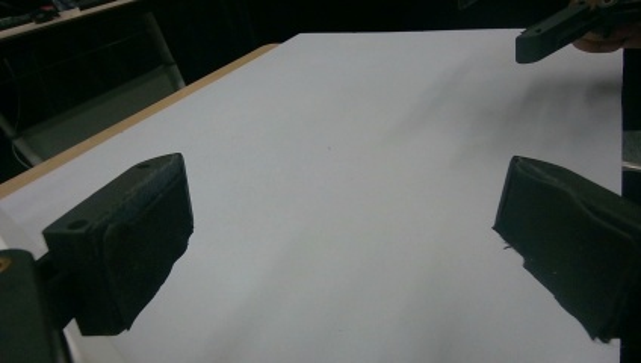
How much larger is the depth of the spot at pixel 161,65 than that of the spot at pixel 319,331?
159.6 centimetres.

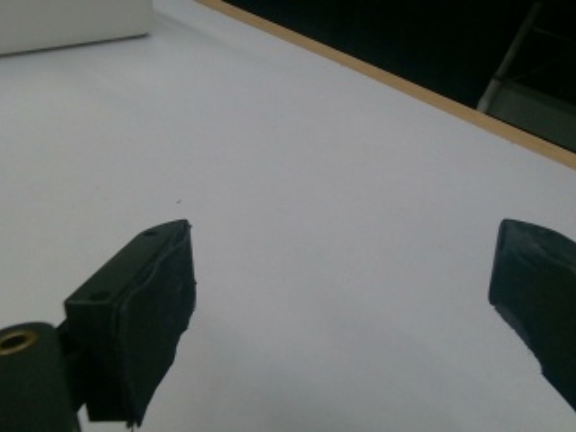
How much larger is the depth of the spot at pixel 571,132 than that of the spot at pixel 472,332?
125.7 centimetres.

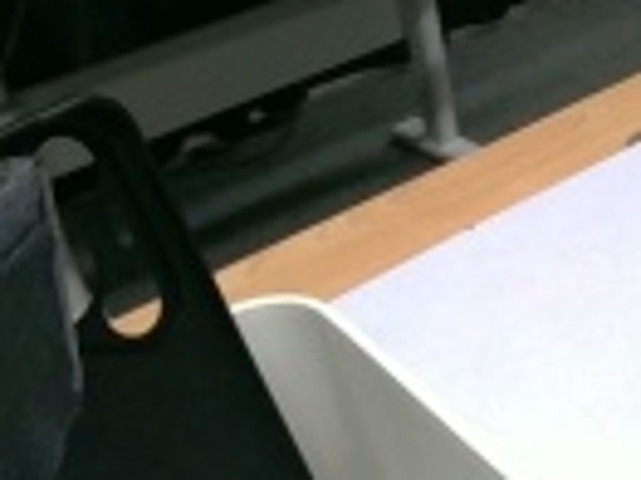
How much larger is the depth of the spot at pixel 119,80 than that of the spot at pixel 305,404?
153.7 centimetres.

